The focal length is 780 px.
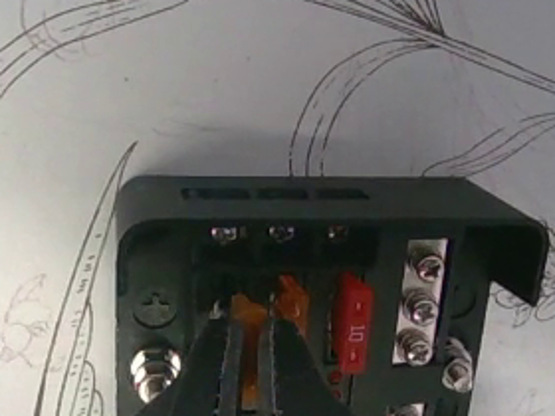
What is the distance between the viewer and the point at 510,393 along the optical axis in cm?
21.4

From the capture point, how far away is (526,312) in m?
0.206

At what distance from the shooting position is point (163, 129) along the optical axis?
6.74 inches

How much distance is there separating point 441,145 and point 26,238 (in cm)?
9.8

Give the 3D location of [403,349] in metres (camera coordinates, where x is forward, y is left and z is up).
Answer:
(0.167, -0.027, -0.030)

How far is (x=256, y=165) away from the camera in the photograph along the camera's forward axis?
17.8 cm

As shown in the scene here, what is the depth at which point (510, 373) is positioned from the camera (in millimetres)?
212

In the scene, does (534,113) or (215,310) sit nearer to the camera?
(215,310)

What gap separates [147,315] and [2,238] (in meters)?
0.039

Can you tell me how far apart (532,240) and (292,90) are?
0.061m

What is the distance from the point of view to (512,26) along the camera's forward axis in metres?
0.181

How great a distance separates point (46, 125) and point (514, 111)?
0.354ft

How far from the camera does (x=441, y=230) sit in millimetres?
161

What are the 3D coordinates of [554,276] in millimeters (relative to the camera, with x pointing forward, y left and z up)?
(205, -72, -18)

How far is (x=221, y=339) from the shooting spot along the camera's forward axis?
0.125 meters

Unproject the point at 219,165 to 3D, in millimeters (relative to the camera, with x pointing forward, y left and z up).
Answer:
(177, 13, 9)

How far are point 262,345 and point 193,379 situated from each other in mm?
22

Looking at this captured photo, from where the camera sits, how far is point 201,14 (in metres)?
0.166

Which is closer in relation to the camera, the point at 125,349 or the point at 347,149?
the point at 125,349
